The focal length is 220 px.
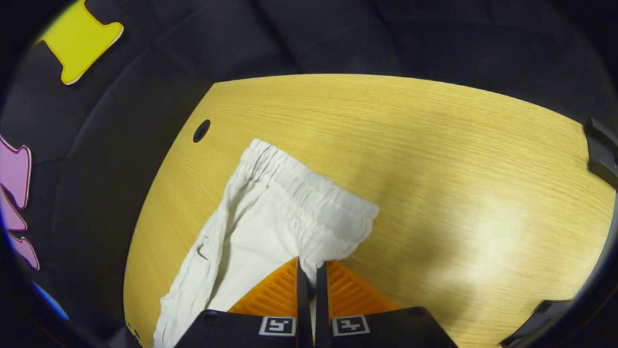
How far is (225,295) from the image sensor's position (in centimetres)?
16.8

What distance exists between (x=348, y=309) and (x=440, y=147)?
0.139m

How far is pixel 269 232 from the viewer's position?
0.560 feet

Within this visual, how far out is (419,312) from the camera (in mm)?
57

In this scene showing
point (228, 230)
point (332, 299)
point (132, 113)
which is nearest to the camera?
point (332, 299)

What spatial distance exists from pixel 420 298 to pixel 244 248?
0.153 m

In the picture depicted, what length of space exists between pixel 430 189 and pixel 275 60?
55.6 cm

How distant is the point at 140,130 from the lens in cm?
39.2

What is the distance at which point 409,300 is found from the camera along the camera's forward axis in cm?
10.6

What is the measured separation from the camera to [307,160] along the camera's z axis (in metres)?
0.208

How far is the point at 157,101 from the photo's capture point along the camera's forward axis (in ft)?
1.356

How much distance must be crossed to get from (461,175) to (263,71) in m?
0.572

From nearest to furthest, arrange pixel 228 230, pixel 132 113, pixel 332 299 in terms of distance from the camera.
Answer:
pixel 332 299, pixel 228 230, pixel 132 113

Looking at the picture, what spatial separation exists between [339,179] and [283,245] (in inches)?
3.02

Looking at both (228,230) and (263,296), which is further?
(228,230)

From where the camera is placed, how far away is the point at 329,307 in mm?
75

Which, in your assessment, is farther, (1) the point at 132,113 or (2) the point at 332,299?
(1) the point at 132,113

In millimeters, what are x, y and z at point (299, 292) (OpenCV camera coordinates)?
(-5, 67, 90)

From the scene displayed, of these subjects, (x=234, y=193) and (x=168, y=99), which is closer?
(x=234, y=193)

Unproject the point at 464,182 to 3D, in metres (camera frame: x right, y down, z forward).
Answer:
(0.110, 0.008, 0.121)

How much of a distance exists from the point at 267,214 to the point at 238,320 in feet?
0.393

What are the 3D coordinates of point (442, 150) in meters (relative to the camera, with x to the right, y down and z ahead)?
(0.101, -0.019, 0.138)

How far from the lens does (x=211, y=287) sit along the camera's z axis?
175 millimetres
